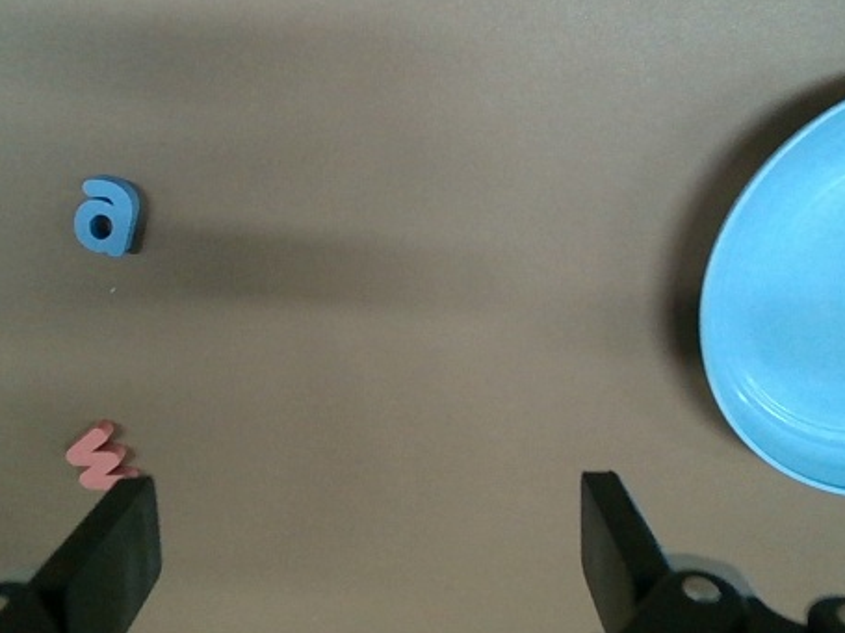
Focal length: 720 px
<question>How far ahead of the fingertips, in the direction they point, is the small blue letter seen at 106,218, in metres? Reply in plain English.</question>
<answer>In the pointing direction, the distance still to close between the jaws and the small blue letter seen at 106,218 is 0.158 metres.</answer>
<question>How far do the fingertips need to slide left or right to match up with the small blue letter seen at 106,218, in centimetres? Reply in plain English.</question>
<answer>The off-center distance of the small blue letter seen at 106,218 from the gripper centerline is 12.5 centimetres to the left.</answer>
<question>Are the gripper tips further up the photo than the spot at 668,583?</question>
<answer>Yes.</answer>
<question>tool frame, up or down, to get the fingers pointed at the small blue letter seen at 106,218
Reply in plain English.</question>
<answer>In gripper coordinates, pointing straight at the small blue letter seen at 106,218 requires the gripper to move up.</answer>
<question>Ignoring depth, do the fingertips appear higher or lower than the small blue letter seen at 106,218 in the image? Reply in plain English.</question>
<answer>In the image, the fingertips appear lower than the small blue letter seen at 106,218.</answer>
